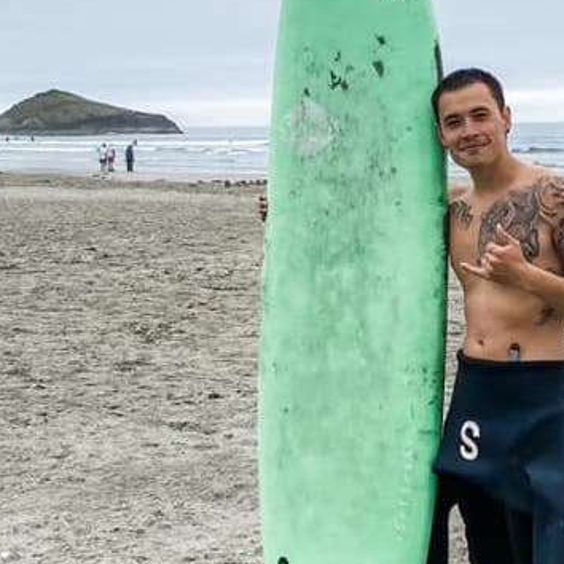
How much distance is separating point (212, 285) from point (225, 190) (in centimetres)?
1502

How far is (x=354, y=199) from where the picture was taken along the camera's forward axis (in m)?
3.10

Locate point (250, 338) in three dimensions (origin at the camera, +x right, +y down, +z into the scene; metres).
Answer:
(-0.22, 0.40, 8.11)

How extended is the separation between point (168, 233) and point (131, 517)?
36.1 ft

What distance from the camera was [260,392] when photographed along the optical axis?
3.28 meters

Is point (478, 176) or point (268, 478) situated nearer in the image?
point (478, 176)

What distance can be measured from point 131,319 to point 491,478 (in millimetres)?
6352

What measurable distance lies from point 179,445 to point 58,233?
32.9 ft

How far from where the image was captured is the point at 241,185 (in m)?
27.0

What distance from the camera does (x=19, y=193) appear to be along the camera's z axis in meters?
24.2

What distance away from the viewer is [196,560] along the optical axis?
421 cm

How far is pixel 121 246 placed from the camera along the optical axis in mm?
13760

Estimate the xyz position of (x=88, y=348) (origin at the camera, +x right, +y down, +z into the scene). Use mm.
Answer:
(-1306, 446, 7704)

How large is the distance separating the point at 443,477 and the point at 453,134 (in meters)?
0.85

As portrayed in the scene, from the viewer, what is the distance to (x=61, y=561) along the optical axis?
420 cm

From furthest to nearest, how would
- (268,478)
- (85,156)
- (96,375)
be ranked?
(85,156) → (96,375) → (268,478)

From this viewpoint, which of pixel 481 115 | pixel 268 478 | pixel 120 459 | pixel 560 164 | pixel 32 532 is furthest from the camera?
pixel 560 164

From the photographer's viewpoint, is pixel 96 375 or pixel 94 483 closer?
pixel 94 483

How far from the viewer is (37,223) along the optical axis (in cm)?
1647

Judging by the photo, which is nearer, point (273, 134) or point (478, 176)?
point (478, 176)

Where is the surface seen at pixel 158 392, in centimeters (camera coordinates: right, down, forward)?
(-71, 63, 652)

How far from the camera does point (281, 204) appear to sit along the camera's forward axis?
323 centimetres

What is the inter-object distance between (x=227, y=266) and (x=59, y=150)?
192ft
